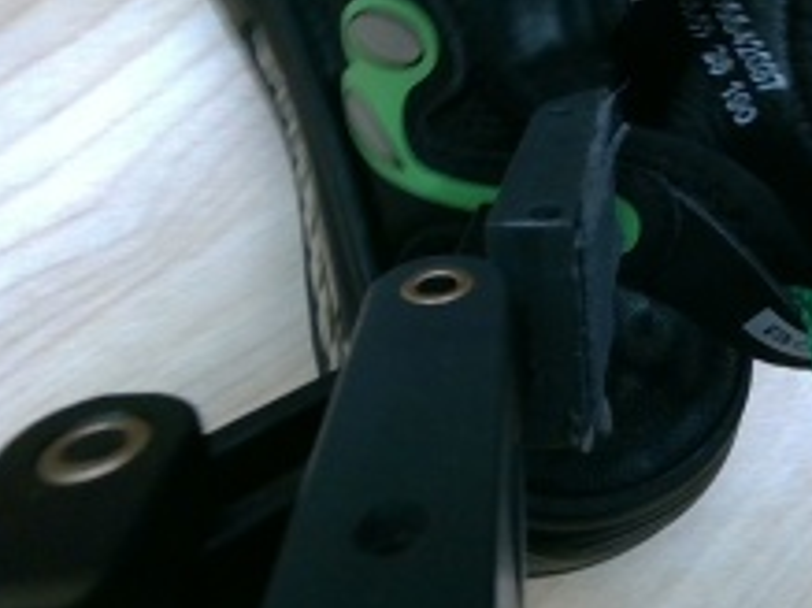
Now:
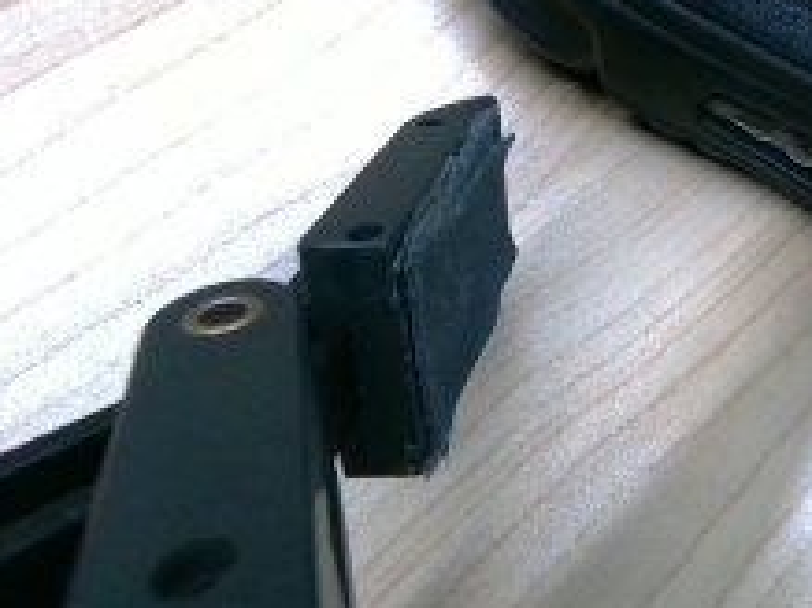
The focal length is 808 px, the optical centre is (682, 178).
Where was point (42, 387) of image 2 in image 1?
out of view
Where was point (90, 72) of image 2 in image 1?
out of view
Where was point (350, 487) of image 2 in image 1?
hidden
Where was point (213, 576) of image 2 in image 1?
on the gripper
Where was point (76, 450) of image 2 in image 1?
on the gripper
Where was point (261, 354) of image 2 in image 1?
on the gripper
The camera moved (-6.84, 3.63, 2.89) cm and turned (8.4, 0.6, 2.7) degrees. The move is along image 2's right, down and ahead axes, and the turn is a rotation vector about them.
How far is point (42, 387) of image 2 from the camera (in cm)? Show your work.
In image 1: out of view, so can't triangulate
Depth ≈ 9.3 cm
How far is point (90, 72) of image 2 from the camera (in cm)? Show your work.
In image 1: out of view, so can't triangulate
Depth ≈ 11.1 cm
